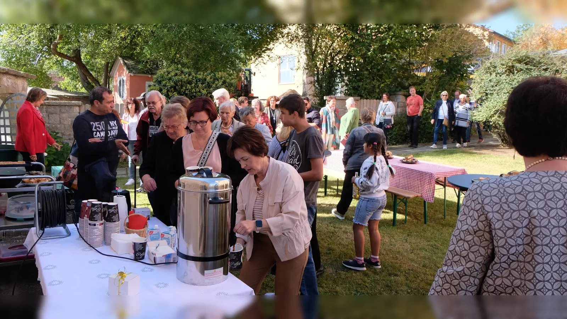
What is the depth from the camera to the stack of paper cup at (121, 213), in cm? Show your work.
Edges: (116, 195), (124, 231)
Actual size across the line of sight ≈ 25.2 cm
Size in the image = √((124 - 116)² + (231 - 195)²) = 37 px
Focal length ≈ 420 px
Distance from the camera = focal length × actual size / size in the image = 420 × 25.2 / 37 = 286.1 cm
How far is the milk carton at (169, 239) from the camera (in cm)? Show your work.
Edges: (172, 225), (172, 248)
Actual size across the line of sight ≈ 15.1 cm
Size in the image = 248 - 225 = 23 px
Distance from the camera = focal length × actual size / size in the image = 420 × 15.1 / 23 = 275.7 cm
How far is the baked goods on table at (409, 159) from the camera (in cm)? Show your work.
Edges: (400, 160), (418, 160)
Actual size across the line of sight ≈ 28.3 cm
Size in the image = 418 - 400 = 18 px
Distance from the camera = focal length × actual size / size in the image = 420 × 28.3 / 18 = 660.3 cm
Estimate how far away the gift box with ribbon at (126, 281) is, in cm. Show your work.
Edges: (108, 283), (139, 283)
Actual size across the line of sight ≈ 14.3 cm
Size in the image = 139 - 108 = 31 px
Distance from the camera = focal length × actual size / size in the image = 420 × 14.3 / 31 = 193.7 cm
